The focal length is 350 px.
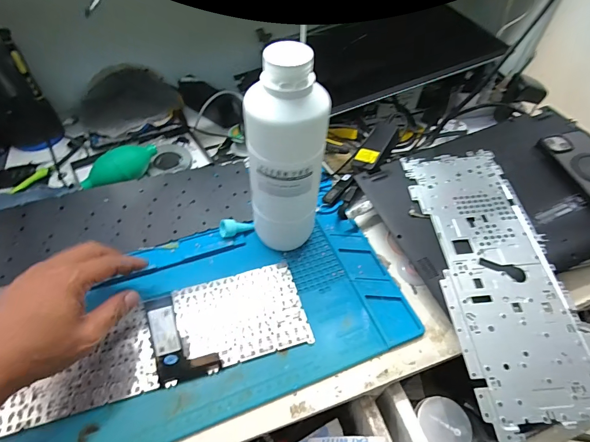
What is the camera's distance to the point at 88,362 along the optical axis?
35.0 centimetres

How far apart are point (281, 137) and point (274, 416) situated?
0.27 meters

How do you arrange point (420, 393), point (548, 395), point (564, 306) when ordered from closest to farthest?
point (548, 395) → point (564, 306) → point (420, 393)

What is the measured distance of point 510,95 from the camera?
0.65m

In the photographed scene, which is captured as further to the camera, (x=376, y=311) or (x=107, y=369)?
(x=376, y=311)

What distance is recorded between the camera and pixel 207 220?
0.46 m

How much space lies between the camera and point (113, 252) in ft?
1.19

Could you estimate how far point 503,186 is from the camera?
0.47m

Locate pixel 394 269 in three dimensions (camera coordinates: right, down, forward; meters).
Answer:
(0.127, 0.061, 0.440)

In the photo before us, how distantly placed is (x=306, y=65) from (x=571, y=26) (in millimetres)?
1759

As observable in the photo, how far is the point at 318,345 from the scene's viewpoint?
0.37m

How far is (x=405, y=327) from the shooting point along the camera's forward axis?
0.39 metres

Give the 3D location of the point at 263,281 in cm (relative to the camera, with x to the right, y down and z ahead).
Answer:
(-3.8, 7.2, 41.5)

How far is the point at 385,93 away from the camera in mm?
562

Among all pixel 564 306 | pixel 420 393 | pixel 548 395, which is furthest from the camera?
pixel 420 393

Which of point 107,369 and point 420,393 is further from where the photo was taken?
point 420,393

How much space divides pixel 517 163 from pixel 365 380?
38.1 centimetres

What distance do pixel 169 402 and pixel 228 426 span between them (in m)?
0.06

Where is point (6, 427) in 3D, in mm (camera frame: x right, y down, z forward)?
(-261, 187, 315)

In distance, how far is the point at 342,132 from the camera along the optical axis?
0.56 meters

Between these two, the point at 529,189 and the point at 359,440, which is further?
the point at 529,189

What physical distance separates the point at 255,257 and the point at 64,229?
235 mm

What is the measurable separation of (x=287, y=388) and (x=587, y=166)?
0.49 meters
